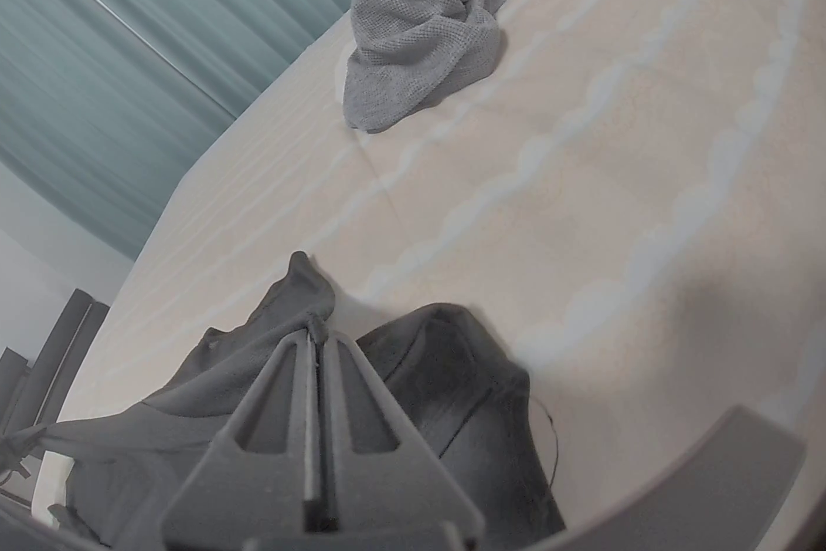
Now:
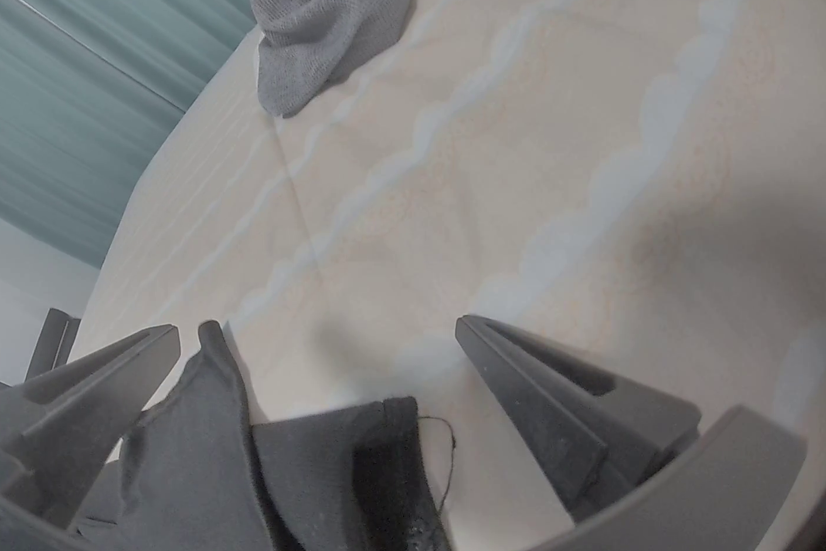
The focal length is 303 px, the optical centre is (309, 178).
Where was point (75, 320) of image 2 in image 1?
[102, 305]
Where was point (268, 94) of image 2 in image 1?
[357, 109]
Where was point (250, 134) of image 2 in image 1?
[329, 144]
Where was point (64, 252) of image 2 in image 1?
[97, 237]
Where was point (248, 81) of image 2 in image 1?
[319, 94]
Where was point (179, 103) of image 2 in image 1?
[230, 108]
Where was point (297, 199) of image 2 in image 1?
[395, 209]
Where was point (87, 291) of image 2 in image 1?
[119, 278]
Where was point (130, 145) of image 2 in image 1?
[178, 143]
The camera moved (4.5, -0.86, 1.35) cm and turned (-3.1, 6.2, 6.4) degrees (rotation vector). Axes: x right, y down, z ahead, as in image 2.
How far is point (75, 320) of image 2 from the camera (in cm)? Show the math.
Same point in image 1: (102, 305)
Lens distortion: too large to triangulate
Depth by eye ≈ 171.2 cm
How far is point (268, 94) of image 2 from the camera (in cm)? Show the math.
Same point in image 1: (357, 109)
Lens distortion: small
With the camera's turn undone = (357, 109) rotated by (3.1, -6.2, -6.4) degrees = (315, 89)
Parallax in x = 315 − 268 = 47 px
Pixels from centre = 315 − 309 = 6 px
Depth = (focal length × move right − pixels from centre × move ahead) ÷ parallax = (303 × 4.5 − 6 × 1.35) ÷ 47 = (1363.5 − 8.1) ÷ 47 = 1355.4 ÷ 47 = 28.8 cm
